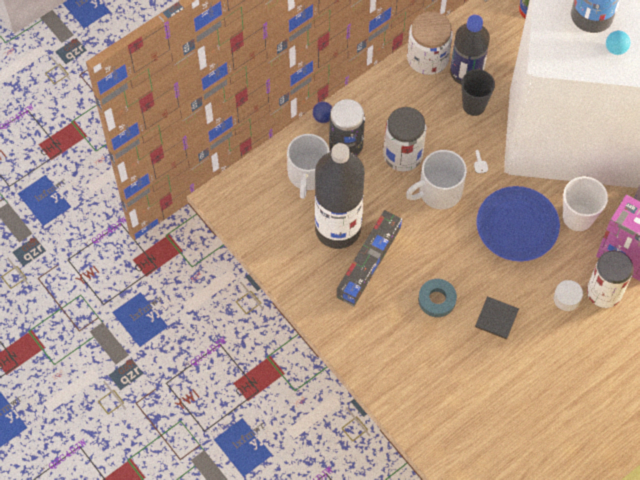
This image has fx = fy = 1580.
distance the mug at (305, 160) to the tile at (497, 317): 0.48m.
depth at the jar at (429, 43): 3.04m.
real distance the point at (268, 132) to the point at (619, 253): 1.16m.
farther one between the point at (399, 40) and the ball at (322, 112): The point at (399, 40).
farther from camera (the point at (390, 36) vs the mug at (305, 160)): The point at (390, 36).
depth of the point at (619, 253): 2.85m.
